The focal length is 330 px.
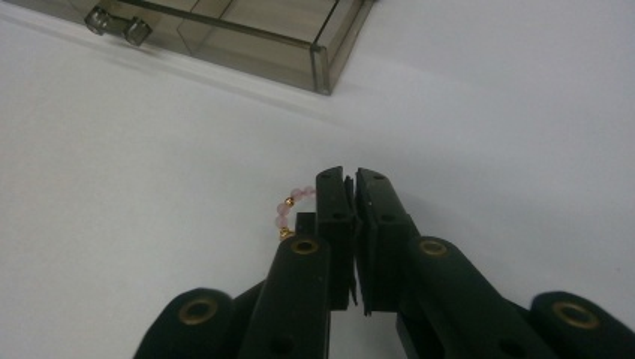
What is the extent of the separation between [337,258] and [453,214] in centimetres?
7.1

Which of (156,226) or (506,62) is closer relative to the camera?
(156,226)

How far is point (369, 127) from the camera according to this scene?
14.8 cm

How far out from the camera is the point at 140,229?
0.136 metres

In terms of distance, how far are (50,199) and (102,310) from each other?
60mm

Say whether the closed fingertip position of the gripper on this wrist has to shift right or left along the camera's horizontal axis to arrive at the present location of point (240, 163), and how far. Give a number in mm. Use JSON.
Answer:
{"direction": "left", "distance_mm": 43}

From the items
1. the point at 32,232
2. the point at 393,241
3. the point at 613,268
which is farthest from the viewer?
the point at 32,232

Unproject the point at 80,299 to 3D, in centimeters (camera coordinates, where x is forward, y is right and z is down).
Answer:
(12.6, -9.2, 4.7)

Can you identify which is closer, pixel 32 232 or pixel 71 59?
pixel 32 232

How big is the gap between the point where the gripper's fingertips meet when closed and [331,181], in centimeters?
1.9

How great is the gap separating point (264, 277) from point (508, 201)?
101 mm

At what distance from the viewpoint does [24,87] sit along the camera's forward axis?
0.175m

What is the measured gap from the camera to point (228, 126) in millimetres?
155

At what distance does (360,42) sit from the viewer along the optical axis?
0.559 ft

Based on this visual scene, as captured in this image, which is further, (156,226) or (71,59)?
(71,59)

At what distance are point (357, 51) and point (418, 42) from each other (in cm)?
3.2

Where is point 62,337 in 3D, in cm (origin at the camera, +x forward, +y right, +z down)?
(12.0, -9.5, 5.9)

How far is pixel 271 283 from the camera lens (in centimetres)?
6.0

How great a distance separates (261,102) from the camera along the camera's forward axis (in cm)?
15.9

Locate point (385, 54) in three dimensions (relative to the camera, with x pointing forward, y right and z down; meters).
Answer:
(0.166, 0.035, -0.064)

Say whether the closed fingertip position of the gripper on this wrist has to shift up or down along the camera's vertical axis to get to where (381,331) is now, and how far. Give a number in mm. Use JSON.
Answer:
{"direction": "down", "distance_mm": 47}

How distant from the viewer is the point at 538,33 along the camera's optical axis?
0.538 feet

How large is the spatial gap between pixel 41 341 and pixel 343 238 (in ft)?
0.414

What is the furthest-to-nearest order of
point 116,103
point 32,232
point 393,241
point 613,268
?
1. point 116,103
2. point 32,232
3. point 613,268
4. point 393,241

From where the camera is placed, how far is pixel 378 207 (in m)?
0.080

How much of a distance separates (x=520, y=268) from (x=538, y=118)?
6.9cm

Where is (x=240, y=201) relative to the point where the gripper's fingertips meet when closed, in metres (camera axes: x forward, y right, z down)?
(0.026, -0.041, 0.003)
